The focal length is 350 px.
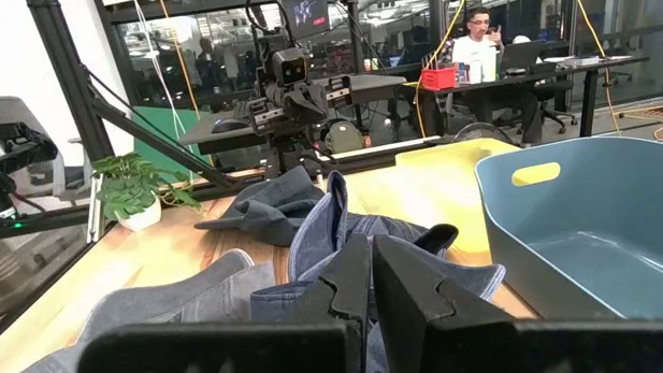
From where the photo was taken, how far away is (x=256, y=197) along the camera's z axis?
60.5 cm

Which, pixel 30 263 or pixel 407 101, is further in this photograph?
pixel 407 101

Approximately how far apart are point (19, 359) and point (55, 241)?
360 millimetres

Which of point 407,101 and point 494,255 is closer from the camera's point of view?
point 494,255

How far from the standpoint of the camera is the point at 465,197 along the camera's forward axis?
0.564 metres

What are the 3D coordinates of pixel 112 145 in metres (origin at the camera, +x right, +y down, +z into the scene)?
(-0.451, -0.084, 0.727)

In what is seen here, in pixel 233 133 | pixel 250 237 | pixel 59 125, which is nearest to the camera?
pixel 250 237

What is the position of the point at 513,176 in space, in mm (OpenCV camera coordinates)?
(208, -11, 390)

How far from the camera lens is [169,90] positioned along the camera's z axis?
11.809 feet

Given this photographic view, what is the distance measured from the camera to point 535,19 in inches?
119.77

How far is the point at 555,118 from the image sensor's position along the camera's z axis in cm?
343.7

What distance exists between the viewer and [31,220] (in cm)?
74.1

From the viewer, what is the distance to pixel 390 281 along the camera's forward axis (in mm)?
80

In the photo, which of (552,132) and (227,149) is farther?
(552,132)

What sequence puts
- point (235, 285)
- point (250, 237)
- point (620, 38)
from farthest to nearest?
point (620, 38), point (250, 237), point (235, 285)

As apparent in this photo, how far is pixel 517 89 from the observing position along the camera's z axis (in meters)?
2.832

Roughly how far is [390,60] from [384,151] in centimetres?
258.8

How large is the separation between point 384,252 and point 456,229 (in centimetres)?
35.0

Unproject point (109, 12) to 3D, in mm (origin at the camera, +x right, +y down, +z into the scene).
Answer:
(-2152, -1685, 3413)

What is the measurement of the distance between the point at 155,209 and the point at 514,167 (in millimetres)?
596

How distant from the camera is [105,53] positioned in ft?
11.129

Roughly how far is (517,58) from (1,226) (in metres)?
2.892

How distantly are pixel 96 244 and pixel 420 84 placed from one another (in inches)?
98.98
